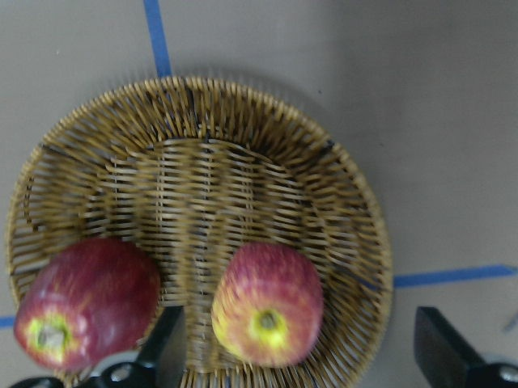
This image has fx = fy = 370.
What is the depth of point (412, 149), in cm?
25.1
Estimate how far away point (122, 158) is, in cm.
24.9
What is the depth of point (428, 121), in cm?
24.7
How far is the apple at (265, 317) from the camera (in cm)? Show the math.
Actual span ≈ 7.1 cm
Endpoints: (254, 364), (284, 245)
Span in pixels = √((284 − 254)² + (364 − 245)²) = 123 px
Distance = focal length × actual span ÷ span in pixels = 370 × 7.1 ÷ 123 = 21.4 cm
